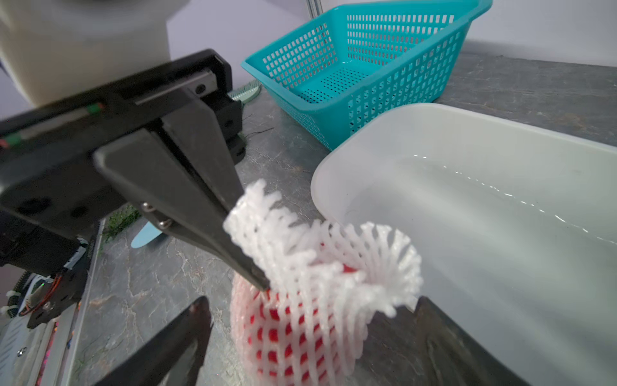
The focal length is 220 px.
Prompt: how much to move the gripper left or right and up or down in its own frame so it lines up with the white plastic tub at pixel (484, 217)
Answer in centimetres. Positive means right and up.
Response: (15.6, -2.2)

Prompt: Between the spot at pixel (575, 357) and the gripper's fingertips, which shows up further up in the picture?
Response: the gripper's fingertips

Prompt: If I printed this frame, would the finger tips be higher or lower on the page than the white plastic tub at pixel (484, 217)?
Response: lower

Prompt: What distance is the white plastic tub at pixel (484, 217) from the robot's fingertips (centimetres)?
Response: 18.8

